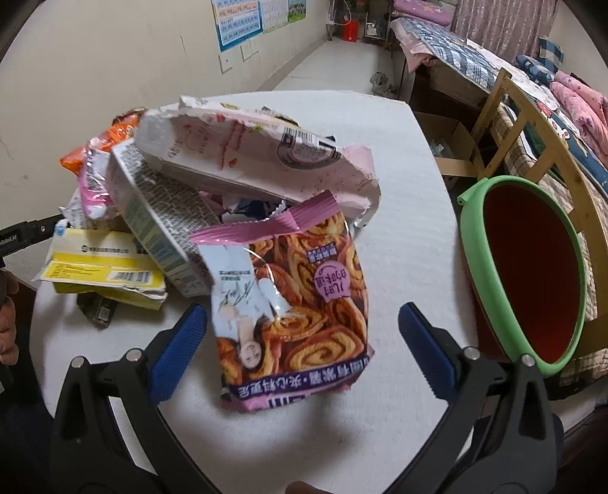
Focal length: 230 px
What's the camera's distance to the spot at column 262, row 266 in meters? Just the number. 0.119
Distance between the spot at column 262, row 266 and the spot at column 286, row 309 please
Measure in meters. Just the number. 0.026
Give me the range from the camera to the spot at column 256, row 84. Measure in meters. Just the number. 1.020
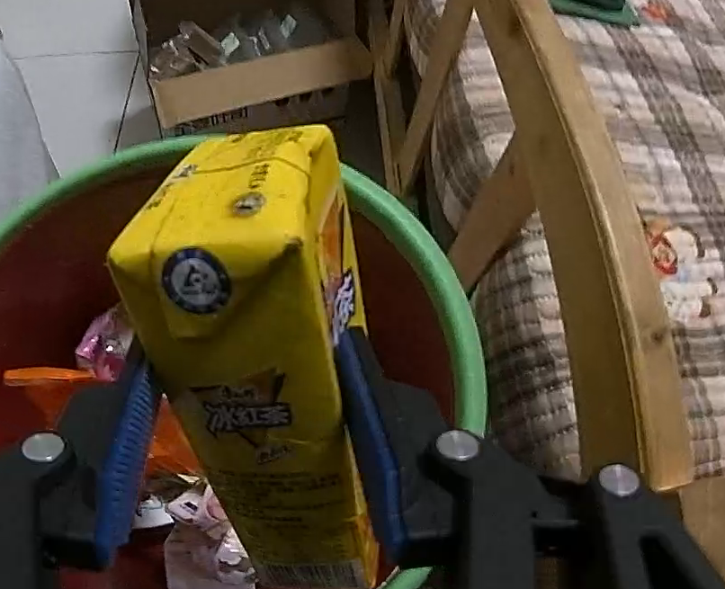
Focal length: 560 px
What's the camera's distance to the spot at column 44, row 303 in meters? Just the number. 0.259
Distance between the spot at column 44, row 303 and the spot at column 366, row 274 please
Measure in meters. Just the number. 0.169
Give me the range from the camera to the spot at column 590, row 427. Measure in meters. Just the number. 0.201
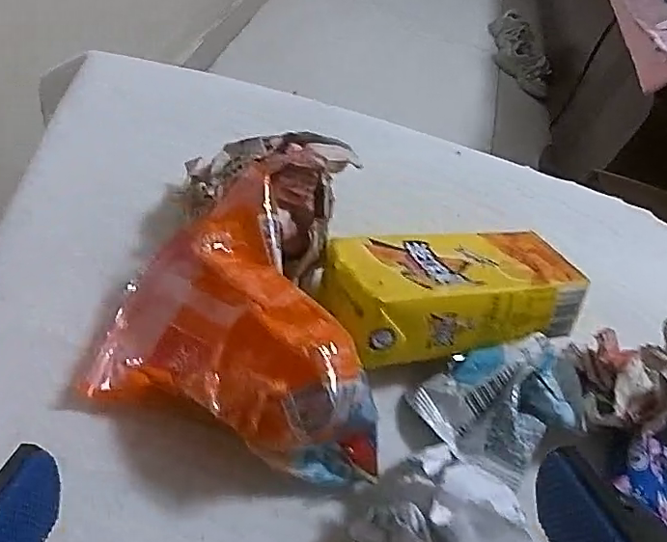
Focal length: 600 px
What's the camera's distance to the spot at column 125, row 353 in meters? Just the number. 0.231
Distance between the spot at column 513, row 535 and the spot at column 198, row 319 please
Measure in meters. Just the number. 0.140
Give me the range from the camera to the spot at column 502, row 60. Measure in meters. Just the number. 1.437
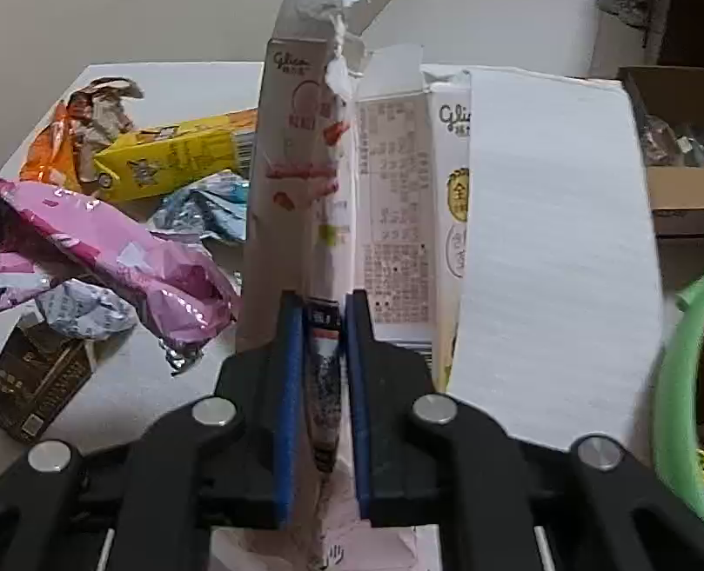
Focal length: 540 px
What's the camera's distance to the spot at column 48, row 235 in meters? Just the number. 0.148
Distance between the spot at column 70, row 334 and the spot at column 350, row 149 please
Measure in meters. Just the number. 0.237
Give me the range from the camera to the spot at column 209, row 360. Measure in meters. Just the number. 0.298
